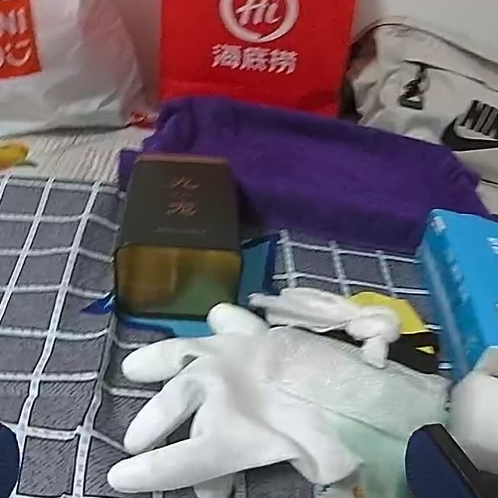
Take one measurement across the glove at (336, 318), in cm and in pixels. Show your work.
Actual size ≈ 7.5 cm
Opposite edges: (278, 294), (392, 342)
Size in pixels = √((392 - 278)² + (342 - 294)²) = 124 px
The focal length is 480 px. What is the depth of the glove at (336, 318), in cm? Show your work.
Depth = focal length × actual size / size in pixels = 480 × 7.5 / 124 = 29.0 cm
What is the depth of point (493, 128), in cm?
51.6
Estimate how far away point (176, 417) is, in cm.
23.3
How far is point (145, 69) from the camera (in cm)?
60.2
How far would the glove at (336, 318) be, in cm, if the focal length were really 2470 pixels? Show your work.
Depth = focal length × actual size / size in pixels = 2470 × 7.5 / 124 = 149.4 cm
